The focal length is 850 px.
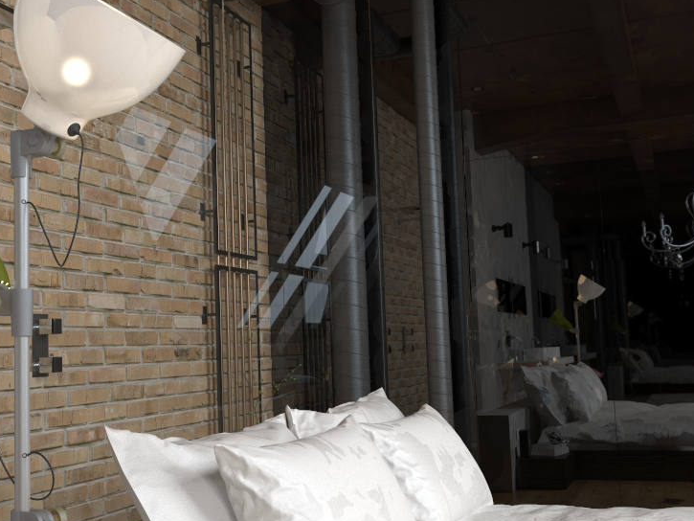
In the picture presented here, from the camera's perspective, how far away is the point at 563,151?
15.1ft

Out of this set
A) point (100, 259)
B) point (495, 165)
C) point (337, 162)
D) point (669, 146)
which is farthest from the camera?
point (495, 165)

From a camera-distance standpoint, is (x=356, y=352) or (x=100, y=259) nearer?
(x=100, y=259)

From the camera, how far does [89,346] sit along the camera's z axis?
2.04 m

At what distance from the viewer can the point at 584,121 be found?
4583 mm

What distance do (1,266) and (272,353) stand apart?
1575 millimetres

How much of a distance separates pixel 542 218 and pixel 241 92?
2.29 metres

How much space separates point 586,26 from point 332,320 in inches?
93.3

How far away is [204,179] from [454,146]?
2522mm

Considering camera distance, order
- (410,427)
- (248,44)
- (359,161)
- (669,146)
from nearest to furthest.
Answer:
(410,427), (248,44), (359,161), (669,146)

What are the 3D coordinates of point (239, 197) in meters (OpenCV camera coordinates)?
(-0.35, -0.20, 2.79)

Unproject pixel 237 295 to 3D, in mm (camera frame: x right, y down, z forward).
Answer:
(-349, 112, 2726)

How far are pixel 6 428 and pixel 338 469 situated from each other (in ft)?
2.38

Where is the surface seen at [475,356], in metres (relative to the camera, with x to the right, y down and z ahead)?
(0.71, 0.54, 4.70)

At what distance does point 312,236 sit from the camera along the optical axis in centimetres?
330

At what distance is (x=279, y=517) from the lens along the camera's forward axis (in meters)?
1.73

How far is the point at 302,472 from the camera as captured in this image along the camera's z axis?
6.01 feet

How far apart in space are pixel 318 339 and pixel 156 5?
1.40 metres

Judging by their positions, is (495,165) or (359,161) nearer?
(359,161)

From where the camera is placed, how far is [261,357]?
2.84m

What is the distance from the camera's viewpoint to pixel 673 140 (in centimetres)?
440

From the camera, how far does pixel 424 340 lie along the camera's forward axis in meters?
4.82

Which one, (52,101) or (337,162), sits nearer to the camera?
(52,101)
